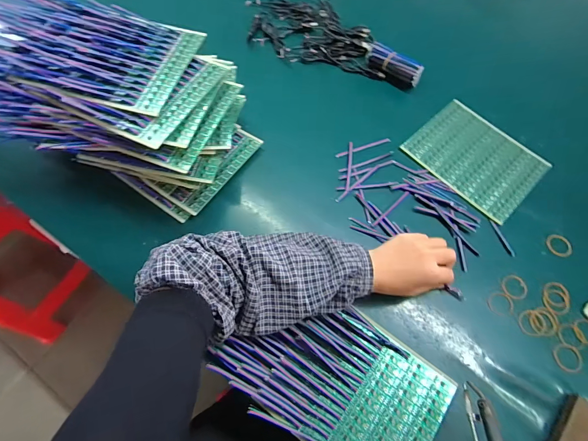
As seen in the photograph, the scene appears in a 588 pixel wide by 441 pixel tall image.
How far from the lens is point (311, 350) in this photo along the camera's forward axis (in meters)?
0.408

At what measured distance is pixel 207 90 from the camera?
0.439 metres

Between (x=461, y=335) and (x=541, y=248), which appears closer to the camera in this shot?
(x=461, y=335)

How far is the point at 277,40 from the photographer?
0.661 meters

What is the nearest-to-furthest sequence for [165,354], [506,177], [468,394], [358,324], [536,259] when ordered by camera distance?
[165,354] < [468,394] < [358,324] < [536,259] < [506,177]

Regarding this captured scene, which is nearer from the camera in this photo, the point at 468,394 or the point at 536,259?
the point at 468,394

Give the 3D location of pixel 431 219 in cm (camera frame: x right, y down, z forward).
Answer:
(21.0, -0.1, 51.0)

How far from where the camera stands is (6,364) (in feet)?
3.394

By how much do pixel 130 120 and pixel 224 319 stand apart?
26.6 cm

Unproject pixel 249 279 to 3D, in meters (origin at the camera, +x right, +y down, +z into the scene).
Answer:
(-0.048, 0.065, 0.357)

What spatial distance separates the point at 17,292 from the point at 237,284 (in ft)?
4.100

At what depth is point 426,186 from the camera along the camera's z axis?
1.757 feet

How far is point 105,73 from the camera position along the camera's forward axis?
0.421m

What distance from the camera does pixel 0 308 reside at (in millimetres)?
886

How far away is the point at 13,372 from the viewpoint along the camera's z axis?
104.1cm

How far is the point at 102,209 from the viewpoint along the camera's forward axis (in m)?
0.487

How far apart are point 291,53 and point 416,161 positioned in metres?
0.321

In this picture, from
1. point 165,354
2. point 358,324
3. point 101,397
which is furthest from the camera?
point 358,324

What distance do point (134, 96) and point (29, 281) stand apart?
1230 mm

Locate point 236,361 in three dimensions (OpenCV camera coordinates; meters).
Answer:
(-0.070, 0.170, 0.391)

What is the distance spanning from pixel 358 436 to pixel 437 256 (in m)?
0.233

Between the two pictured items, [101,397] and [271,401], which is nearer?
[101,397]

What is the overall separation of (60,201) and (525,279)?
0.681 meters
